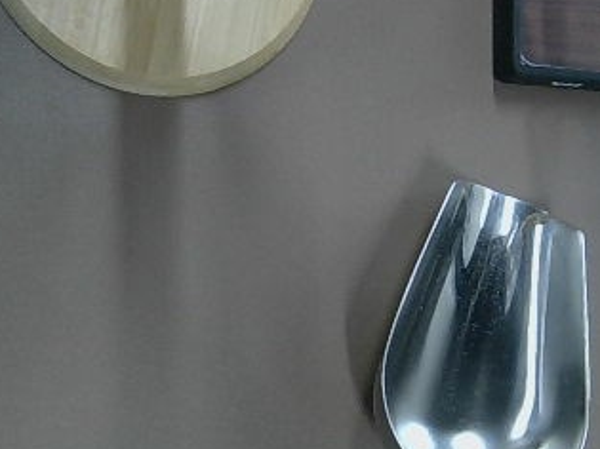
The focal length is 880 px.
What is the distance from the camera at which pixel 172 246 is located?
37.4cm

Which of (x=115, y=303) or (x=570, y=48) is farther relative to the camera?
(x=570, y=48)

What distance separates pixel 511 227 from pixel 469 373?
0.07 meters

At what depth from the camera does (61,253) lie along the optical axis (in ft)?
1.18

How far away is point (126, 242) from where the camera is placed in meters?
0.37

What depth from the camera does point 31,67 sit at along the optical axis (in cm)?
36.7

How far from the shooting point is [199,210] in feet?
1.24

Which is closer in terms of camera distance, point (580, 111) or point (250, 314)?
point (250, 314)

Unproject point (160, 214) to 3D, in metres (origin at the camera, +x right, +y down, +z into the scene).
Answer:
(-0.059, -0.004, 0.374)

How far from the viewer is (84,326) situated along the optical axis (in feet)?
1.18

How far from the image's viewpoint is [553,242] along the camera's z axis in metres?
0.40

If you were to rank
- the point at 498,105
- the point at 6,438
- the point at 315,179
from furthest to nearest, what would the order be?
the point at 498,105
the point at 315,179
the point at 6,438

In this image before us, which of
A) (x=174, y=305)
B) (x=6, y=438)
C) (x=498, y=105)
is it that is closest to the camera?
(x=6, y=438)

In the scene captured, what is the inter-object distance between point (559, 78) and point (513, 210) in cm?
6.9

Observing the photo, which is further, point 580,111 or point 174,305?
point 580,111

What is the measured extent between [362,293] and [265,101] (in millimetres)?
96

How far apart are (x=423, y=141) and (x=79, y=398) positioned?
194 mm

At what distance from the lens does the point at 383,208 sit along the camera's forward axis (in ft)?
1.33

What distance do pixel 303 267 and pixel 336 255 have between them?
0.053ft

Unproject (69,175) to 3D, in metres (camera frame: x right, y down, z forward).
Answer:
(-0.096, -0.020, 0.365)

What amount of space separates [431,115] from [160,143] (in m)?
0.13

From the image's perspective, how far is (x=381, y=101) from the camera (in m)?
0.41

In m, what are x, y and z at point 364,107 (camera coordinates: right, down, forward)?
(0.029, -0.053, 0.408)
